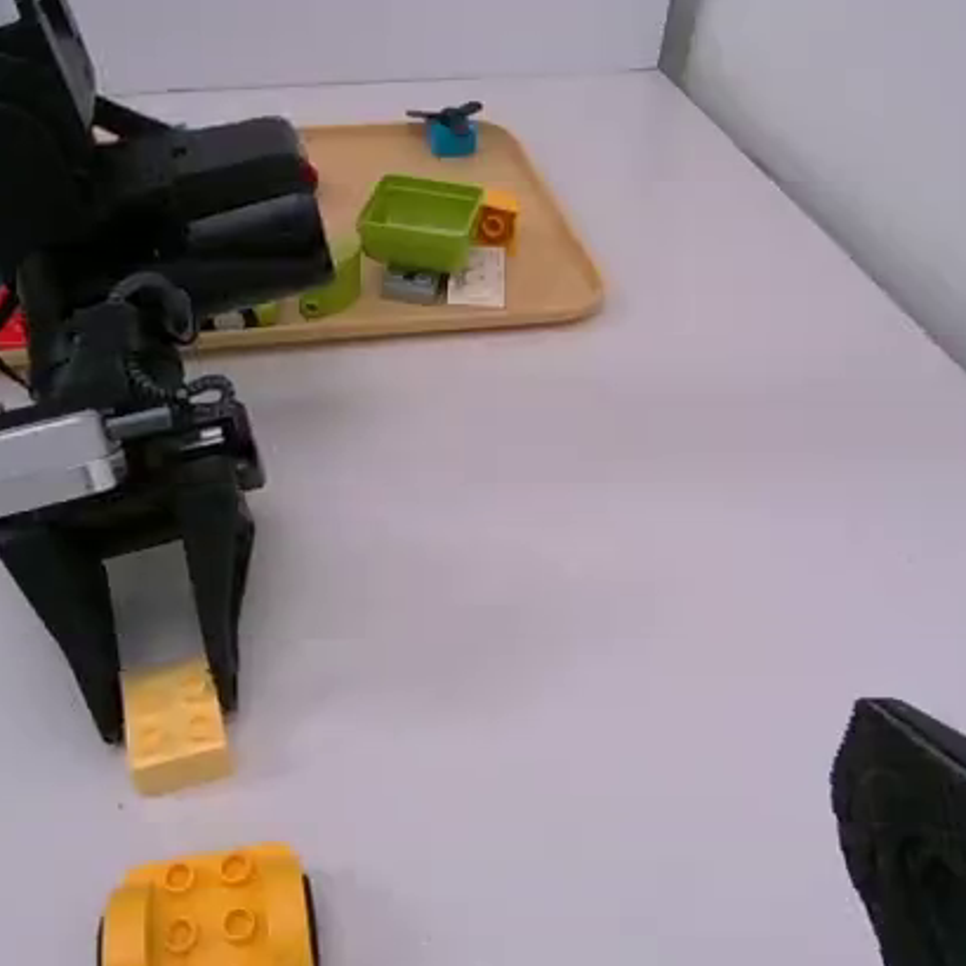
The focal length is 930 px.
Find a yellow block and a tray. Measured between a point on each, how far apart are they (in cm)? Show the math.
Yellow block: pixel (175, 726), depth ≈ 30.9 cm
Tray: pixel (552, 276), depth ≈ 56.1 cm
Difference in the image plane ≈ 25.3 cm
Depth difference = 56.1 - 30.9 = 25.2 cm
Straight-line distance = sqrt(difference in the image plane^2 + depth difference^2) = sqrt(25.3^2 + 25.2^2) = 35.7 cm
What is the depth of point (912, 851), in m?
0.082
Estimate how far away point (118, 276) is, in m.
0.346
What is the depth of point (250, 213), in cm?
35.2
